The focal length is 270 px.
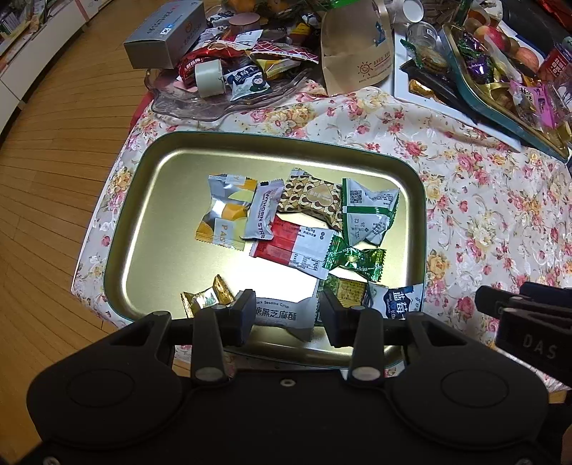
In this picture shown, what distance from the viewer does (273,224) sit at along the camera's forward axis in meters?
0.258

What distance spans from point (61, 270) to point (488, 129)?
3.446ft

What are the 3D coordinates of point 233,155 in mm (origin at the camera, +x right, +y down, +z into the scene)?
(-63, -88, 292)

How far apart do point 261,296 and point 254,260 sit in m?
0.036

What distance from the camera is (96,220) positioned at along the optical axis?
27.0cm

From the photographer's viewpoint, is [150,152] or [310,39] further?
[310,39]

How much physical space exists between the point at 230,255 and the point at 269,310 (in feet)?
0.228

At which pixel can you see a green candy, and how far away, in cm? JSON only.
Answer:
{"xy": [358, 263], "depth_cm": 25.1}

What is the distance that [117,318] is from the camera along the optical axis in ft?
0.803

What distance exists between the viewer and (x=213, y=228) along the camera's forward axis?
0.261 metres

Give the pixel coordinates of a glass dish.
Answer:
(186, 104)

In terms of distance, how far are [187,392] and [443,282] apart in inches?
10.92

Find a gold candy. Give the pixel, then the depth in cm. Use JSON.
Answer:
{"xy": [206, 297], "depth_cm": 23.9}

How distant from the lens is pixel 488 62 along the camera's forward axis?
0.244m

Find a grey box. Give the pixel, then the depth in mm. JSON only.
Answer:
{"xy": [164, 36], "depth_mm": 256}

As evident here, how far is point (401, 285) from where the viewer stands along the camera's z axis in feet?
0.818

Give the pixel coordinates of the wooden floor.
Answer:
(54, 179)

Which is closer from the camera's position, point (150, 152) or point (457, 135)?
point (150, 152)

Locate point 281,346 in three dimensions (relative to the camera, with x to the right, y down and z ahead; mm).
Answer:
(-7, 106, 234)

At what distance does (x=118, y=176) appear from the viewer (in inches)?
11.02

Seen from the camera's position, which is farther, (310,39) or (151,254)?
(310,39)

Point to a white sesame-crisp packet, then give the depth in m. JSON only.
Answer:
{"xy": [282, 317], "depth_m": 0.225}

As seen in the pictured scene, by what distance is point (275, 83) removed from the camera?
1.004 feet
